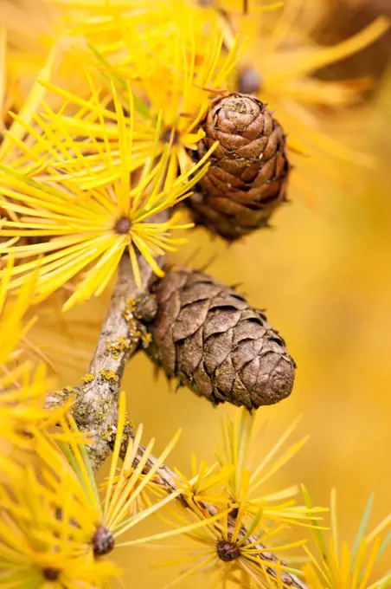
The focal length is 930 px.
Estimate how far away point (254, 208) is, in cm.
17.7
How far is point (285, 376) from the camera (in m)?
0.157
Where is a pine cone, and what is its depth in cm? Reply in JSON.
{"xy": [218, 342], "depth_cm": 16.4}
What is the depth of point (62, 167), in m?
0.159
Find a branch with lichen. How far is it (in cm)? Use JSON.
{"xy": [110, 364], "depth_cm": 16.2}
